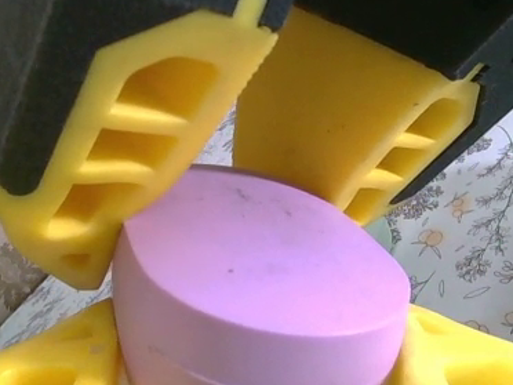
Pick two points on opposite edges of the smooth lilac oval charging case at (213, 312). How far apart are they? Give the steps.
Physical size ≈ 3.7 cm
Edges: (113, 277), (387, 374)
Size in the image = √((387 - 113)² + (374 - 277)²) = 291 px
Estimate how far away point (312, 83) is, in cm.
10.8
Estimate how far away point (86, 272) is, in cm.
8.5
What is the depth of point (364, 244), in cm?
8.0
